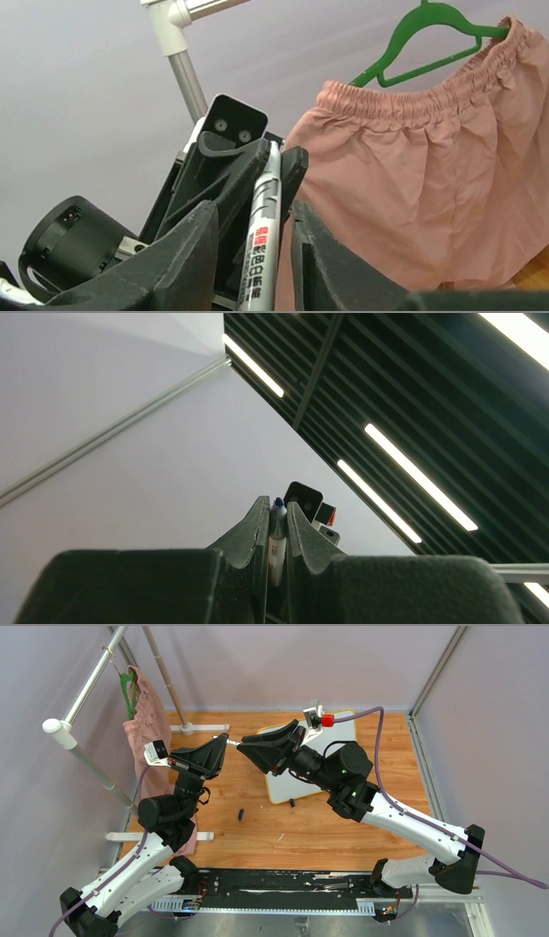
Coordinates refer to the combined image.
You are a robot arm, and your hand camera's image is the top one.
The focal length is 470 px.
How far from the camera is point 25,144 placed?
63.6 cm

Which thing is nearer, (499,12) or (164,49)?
(164,49)

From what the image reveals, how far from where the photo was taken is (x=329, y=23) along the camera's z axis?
0.65 m

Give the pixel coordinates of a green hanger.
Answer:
(424, 30)

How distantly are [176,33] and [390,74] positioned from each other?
22.7 cm

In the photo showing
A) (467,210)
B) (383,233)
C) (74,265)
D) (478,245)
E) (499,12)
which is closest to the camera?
(74,265)

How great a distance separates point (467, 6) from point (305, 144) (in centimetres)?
41.0

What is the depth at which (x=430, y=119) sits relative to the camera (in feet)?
1.63

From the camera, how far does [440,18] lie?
489 mm

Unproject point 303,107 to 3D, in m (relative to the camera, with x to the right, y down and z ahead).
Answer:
(0.044, -0.071, 0.688)

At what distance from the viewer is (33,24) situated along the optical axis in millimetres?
587

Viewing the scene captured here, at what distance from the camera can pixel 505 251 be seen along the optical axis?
661mm

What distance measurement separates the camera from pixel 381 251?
50.4cm

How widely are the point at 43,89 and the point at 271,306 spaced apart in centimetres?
59.6

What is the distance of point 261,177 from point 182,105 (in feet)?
1.67

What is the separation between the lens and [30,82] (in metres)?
0.61

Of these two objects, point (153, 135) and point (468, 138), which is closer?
point (468, 138)

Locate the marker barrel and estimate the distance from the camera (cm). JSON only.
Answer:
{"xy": [261, 252], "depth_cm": 13.6}

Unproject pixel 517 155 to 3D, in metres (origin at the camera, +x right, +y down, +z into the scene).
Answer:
(0.309, 0.000, 0.590)
